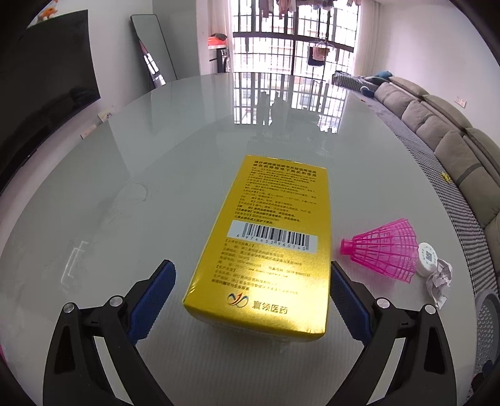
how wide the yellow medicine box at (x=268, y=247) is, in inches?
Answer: 2.7 in
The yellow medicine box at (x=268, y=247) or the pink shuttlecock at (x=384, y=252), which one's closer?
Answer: the yellow medicine box
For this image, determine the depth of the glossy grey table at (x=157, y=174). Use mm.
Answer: 242 mm
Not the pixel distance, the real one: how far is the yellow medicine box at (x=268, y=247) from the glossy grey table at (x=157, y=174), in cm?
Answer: 21.0 cm
